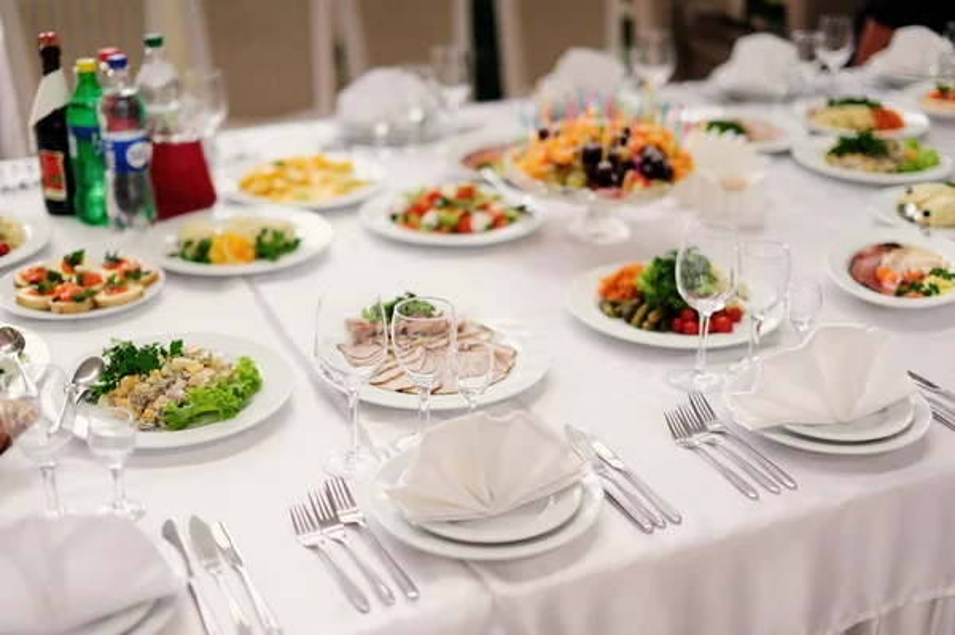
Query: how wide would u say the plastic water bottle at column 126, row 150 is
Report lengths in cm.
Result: 7cm.
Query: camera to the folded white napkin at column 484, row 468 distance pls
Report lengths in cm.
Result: 175cm.
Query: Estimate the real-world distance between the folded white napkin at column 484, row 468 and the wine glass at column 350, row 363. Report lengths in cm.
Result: 20cm.
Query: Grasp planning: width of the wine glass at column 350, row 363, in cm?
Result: 8cm.
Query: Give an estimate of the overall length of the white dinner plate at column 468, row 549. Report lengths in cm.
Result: 22cm.
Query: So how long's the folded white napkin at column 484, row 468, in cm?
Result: 19cm.
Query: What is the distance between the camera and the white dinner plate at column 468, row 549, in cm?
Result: 169cm.
